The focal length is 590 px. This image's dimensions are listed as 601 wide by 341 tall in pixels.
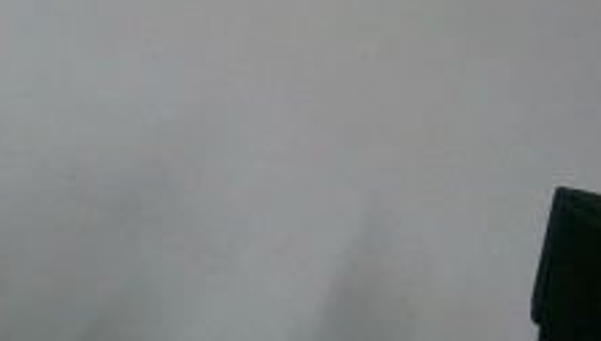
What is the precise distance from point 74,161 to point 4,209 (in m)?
0.022

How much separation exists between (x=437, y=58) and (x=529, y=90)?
0.032 metres

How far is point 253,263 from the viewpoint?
0.144m

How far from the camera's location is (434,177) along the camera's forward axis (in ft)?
0.582

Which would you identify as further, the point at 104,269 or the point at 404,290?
the point at 404,290

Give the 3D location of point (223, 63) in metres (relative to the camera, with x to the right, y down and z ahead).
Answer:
(-0.025, -0.034, 0.183)

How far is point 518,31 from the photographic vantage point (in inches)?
9.17

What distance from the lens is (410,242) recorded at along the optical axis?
6.33 inches

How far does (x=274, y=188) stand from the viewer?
16.0 centimetres

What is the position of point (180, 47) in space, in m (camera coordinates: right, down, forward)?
(-0.038, -0.039, 0.182)

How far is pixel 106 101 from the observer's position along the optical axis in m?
0.162

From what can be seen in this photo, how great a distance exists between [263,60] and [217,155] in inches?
1.69

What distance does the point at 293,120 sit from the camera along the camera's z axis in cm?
17.7

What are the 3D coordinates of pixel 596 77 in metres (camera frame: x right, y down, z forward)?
(0.102, -0.033, 0.227)

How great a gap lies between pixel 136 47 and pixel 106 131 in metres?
0.036

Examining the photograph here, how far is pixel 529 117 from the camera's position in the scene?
0.670ft

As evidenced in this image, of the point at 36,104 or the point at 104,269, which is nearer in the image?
the point at 104,269

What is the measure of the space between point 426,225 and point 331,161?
3.1 cm

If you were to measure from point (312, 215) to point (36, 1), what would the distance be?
11.2 cm

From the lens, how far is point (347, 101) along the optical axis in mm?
187

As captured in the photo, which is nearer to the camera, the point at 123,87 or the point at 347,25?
the point at 123,87

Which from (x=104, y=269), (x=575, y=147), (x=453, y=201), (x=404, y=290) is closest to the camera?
(x=104, y=269)

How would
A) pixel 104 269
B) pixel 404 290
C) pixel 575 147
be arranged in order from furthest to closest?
pixel 575 147
pixel 404 290
pixel 104 269
